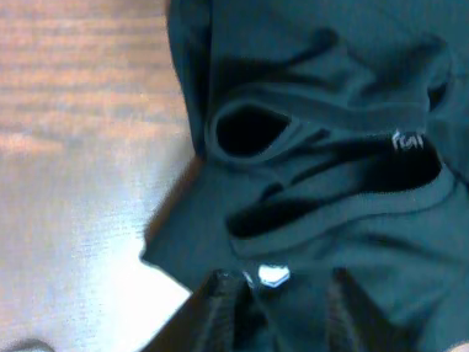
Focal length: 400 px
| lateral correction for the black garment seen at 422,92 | Right |
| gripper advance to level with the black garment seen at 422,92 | 0.154 m |
